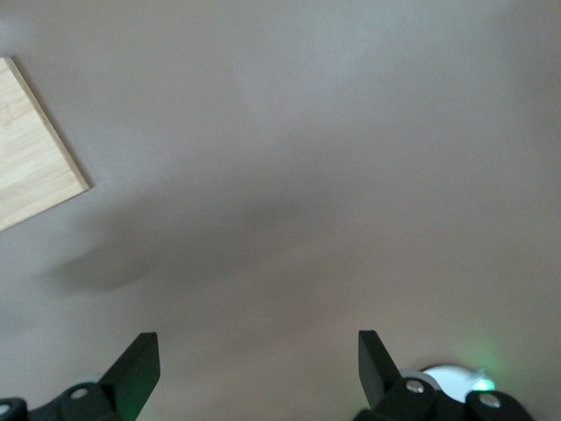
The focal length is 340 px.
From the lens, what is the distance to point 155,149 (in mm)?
576

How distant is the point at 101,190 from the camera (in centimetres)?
61.0

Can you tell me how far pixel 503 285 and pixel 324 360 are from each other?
1.181 feet

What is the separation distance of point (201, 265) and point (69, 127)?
330 millimetres

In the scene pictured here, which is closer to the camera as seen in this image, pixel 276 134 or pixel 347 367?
pixel 276 134

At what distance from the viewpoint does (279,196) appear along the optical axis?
0.580 m

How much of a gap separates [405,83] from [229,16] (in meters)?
0.278

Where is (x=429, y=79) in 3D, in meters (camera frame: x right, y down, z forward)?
(0.220, -0.193, 0.498)

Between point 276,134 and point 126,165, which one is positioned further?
point 126,165

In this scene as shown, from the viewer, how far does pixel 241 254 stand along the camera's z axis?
623 millimetres

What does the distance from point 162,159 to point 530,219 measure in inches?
24.36

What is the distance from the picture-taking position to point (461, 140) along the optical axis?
520 mm

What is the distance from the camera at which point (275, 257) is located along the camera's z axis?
617 millimetres

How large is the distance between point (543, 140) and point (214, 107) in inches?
19.98

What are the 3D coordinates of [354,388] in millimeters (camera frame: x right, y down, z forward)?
(152, 367, 696)

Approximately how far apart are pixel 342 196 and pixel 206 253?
0.881ft

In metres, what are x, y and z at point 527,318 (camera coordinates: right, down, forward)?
(0.446, 0.196, 0.606)

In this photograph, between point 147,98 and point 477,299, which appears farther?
point 477,299

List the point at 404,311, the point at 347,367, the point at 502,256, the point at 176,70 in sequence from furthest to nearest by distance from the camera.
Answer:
the point at 347,367 > the point at 404,311 > the point at 502,256 > the point at 176,70

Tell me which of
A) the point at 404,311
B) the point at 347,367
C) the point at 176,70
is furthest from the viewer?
the point at 347,367

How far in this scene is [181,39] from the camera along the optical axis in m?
0.516

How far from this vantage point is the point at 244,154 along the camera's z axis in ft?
1.847

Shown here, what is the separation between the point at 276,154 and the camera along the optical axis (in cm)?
55.8
